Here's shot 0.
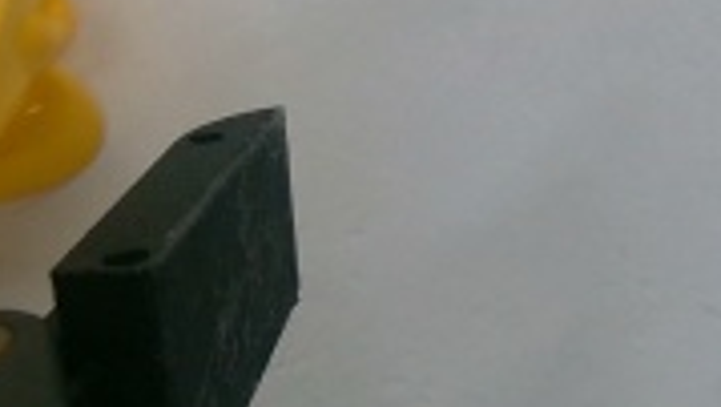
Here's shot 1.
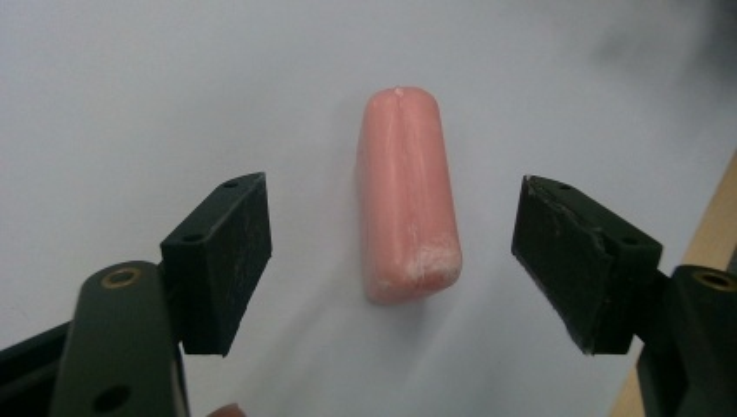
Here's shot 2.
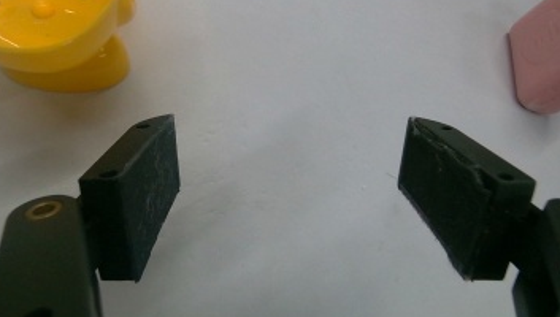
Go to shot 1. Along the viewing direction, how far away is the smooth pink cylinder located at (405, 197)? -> 12.8 cm
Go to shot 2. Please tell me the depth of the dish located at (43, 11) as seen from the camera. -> 12.7 cm
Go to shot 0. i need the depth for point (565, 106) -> 19.7 cm
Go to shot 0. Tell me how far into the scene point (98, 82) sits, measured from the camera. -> 20.5 cm
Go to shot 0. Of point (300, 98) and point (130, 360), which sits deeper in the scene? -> point (300, 98)
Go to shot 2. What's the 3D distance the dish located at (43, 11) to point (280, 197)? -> 11.9 cm
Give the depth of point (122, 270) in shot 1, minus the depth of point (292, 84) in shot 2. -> -10.4 cm
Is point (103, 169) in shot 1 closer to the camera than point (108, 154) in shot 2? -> no
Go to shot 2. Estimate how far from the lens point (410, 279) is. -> 15.3 cm
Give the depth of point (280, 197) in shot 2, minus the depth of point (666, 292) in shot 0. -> -2.6 cm
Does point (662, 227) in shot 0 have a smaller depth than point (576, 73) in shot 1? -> yes
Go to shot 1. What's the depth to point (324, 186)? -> 18.4 cm
